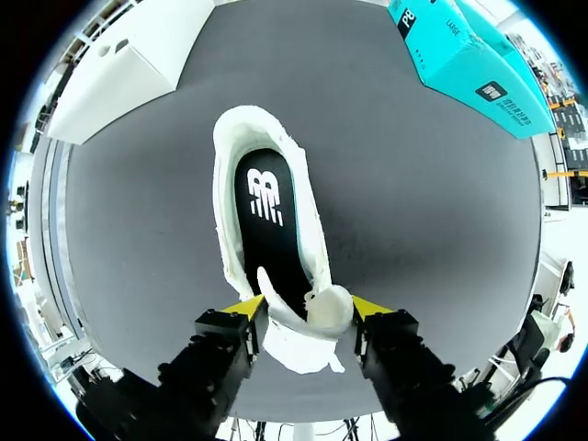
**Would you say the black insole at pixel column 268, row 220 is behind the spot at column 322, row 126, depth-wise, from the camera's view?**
no

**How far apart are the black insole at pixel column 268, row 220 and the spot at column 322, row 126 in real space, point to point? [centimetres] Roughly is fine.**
~14 cm

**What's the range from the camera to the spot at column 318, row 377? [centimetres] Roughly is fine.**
~25 cm

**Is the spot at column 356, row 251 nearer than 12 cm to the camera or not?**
no

